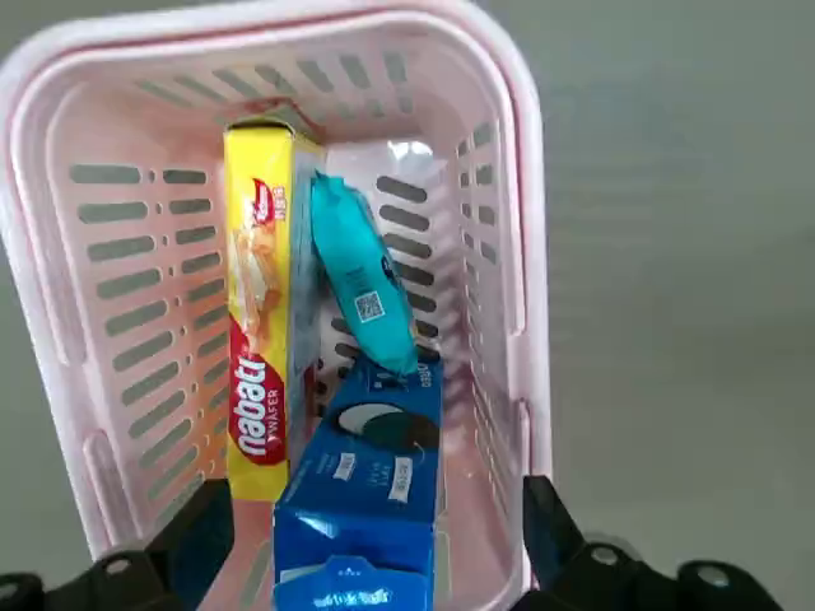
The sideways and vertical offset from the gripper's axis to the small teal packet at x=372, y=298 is 13 millimeters left and 44 millimeters up.
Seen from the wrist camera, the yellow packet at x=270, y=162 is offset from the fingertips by 56 millimeters left.
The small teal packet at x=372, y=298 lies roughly 145 millimeters from the fingertips.
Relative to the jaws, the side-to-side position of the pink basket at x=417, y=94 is 12 millimeters right.
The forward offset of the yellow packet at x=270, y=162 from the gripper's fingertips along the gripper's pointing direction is 84 millimeters.
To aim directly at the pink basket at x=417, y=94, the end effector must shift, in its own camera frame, up.
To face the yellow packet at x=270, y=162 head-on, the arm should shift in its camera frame up.
